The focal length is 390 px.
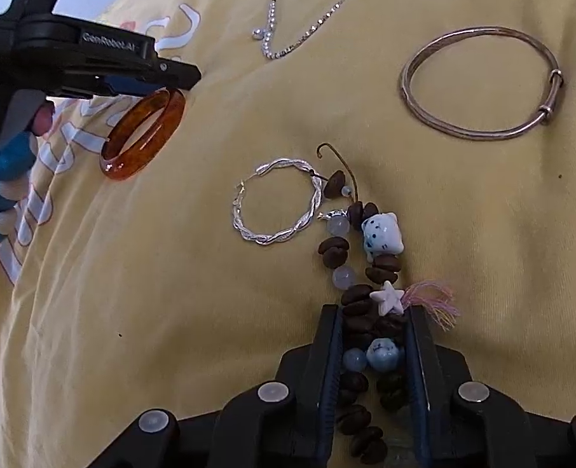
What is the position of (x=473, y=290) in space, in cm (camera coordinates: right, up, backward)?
(5.1, -1.7, -10.0)

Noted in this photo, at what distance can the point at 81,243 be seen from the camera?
217 mm

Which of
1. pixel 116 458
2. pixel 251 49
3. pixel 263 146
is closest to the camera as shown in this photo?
pixel 116 458

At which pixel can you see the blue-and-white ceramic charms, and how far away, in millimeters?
(383, 355), 98 millimeters

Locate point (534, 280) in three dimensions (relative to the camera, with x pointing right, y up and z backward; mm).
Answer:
(67, -14, -92)

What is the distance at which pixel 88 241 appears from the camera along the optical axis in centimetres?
21.4

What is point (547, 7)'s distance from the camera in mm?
129

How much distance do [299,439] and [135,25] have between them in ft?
1.519

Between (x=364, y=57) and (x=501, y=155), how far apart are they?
0.290ft

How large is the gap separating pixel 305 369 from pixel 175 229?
4.40 inches

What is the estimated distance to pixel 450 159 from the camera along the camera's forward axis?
12.5 centimetres

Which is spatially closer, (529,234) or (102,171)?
(529,234)

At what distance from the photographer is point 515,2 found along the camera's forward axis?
0.462 ft

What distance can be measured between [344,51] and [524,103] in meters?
0.095

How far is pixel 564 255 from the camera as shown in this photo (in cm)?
8.9

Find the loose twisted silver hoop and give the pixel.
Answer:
(243, 223)

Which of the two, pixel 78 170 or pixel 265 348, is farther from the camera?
pixel 78 170

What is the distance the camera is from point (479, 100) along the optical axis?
5.13 inches

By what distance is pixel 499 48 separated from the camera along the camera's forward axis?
0.446 feet
